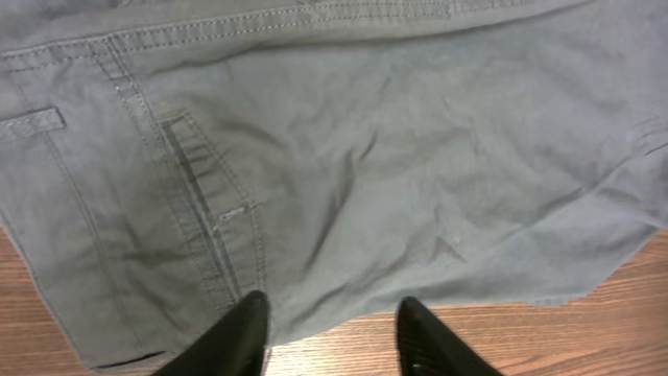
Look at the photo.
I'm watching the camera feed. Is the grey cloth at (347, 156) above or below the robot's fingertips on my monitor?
In the image, the grey cloth at (347, 156) is above the robot's fingertips.

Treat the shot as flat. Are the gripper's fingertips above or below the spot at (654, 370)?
In the shot, the gripper's fingertips are above the spot at (654, 370).

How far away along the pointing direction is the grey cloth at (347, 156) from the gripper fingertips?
163 millimetres along the approach axis.

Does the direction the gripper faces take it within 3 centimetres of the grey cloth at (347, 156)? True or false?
True.

